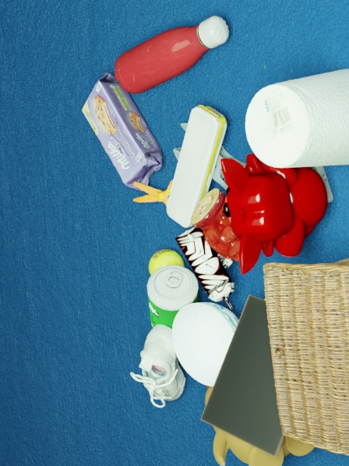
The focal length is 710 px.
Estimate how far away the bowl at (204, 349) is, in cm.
120.6
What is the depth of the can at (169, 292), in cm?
126.7
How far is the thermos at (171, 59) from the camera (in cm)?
117.5
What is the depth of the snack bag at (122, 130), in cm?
131.5
